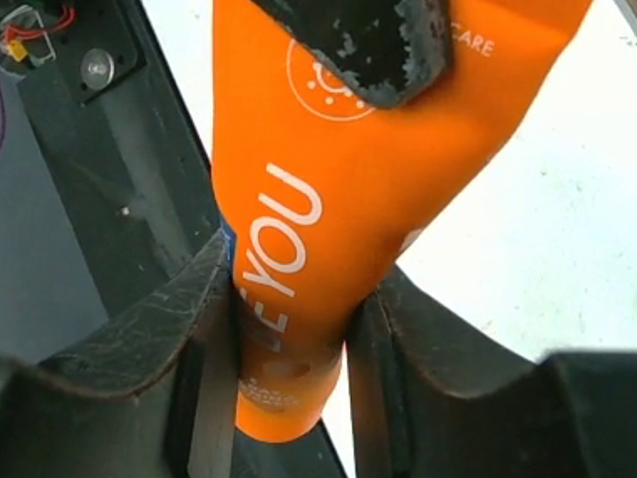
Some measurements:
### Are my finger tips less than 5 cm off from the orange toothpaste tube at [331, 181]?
Nope

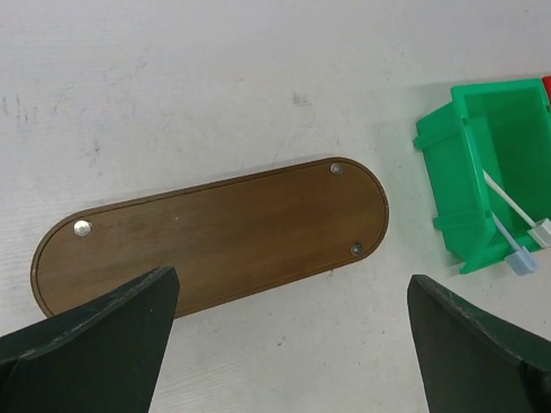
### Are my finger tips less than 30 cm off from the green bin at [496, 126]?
Nope

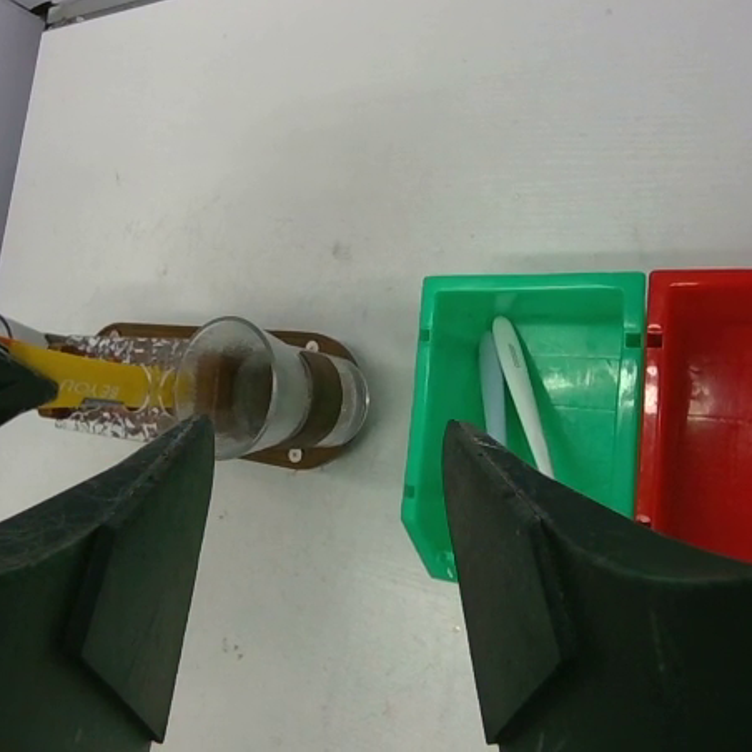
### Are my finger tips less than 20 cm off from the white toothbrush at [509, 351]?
Nope

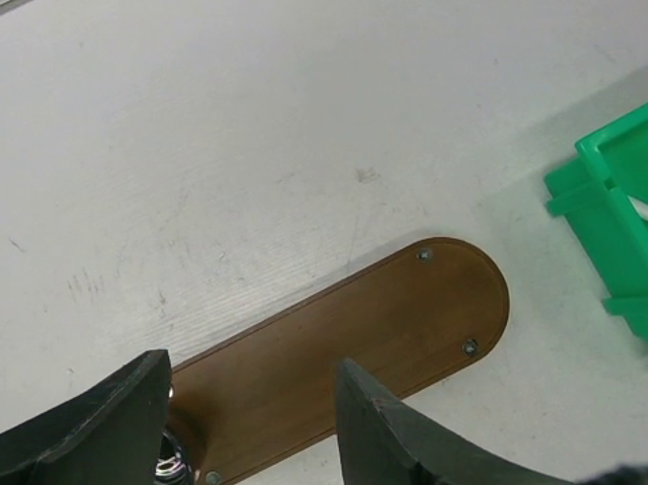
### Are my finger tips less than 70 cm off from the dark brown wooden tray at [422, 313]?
Yep

